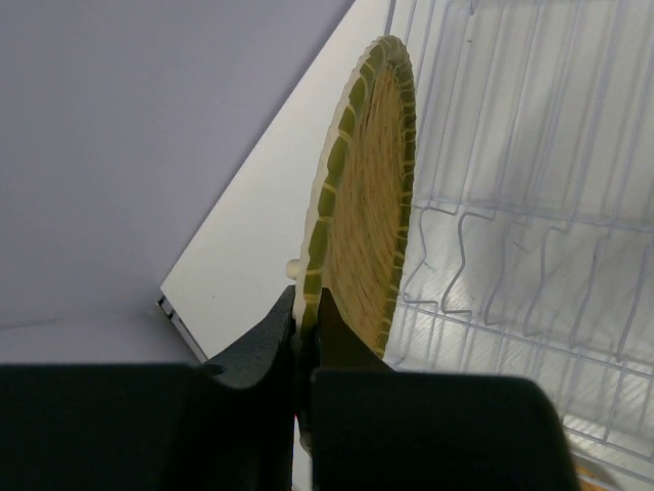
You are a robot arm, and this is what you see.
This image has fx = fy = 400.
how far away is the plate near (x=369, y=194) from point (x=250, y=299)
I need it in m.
around 0.356 m
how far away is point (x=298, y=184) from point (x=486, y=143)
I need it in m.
around 0.213 m
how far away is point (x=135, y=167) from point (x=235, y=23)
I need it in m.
around 0.179 m
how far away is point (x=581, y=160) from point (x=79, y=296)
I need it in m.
around 0.572 m
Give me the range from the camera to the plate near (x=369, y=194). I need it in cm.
around 18.9 cm
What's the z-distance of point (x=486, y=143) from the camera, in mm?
around 382 mm
